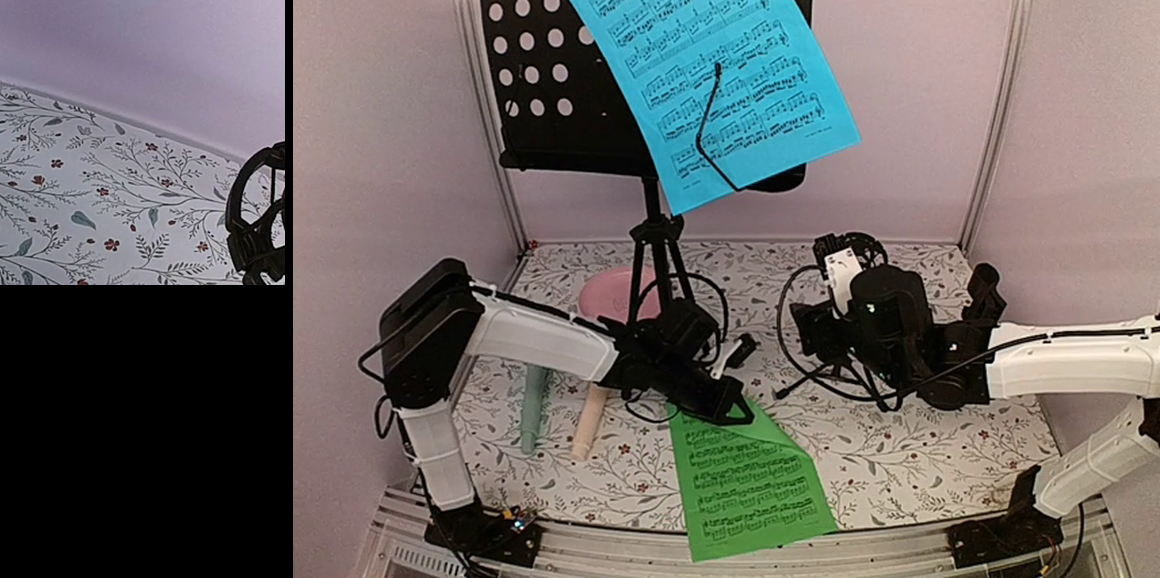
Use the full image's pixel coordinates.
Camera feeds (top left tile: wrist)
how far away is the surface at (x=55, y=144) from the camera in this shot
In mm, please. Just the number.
513

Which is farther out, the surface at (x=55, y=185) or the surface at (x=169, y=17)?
surface at (x=169, y=17)

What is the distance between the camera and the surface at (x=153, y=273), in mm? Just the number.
379

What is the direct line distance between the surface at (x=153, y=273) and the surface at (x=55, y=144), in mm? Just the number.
232

